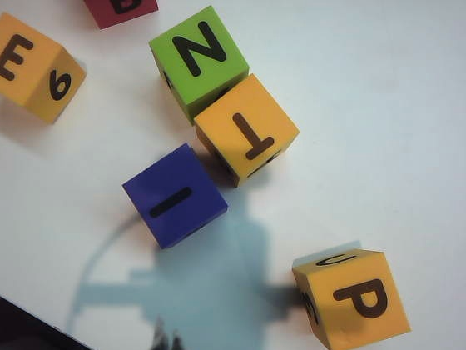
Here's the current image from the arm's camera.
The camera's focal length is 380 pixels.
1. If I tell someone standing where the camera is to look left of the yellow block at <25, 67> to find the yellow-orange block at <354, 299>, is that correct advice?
No.
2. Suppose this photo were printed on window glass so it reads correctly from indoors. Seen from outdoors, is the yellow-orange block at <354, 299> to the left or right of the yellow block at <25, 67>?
Left.
